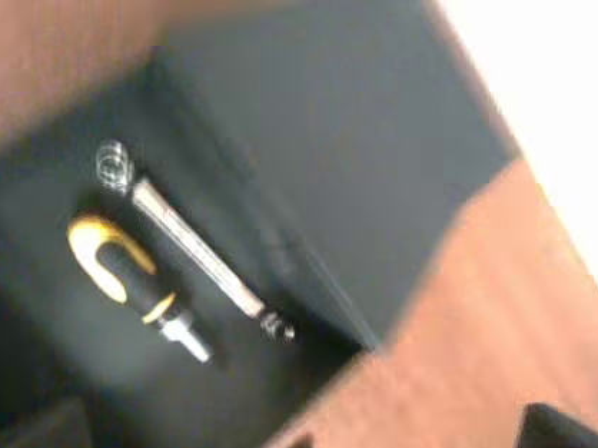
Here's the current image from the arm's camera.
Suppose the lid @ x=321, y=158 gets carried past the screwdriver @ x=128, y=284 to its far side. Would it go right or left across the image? Left.
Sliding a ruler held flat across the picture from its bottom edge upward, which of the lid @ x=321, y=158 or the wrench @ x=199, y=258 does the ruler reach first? The wrench.
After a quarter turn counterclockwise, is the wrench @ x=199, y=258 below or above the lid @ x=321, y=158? Below.
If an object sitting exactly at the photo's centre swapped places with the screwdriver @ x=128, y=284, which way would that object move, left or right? Left.
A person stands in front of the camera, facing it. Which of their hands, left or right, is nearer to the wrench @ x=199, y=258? Right.
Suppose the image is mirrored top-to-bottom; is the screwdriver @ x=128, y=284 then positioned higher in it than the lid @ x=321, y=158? Yes.
